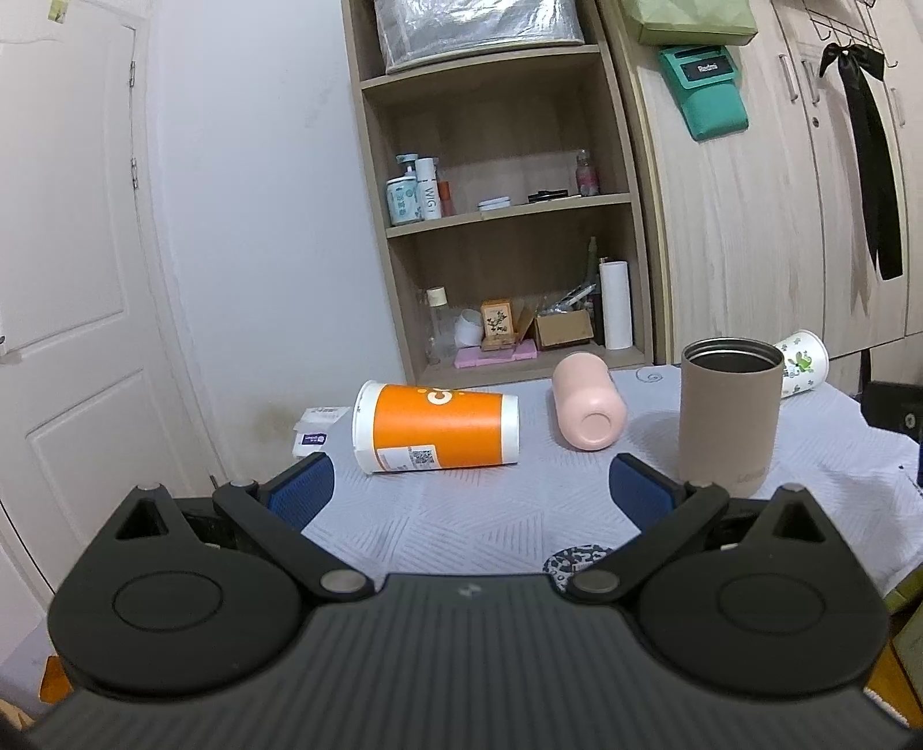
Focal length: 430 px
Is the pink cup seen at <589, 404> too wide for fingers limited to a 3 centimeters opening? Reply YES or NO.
YES
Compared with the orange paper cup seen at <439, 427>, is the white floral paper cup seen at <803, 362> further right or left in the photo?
Right
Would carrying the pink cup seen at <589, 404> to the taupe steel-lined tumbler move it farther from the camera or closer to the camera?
Closer
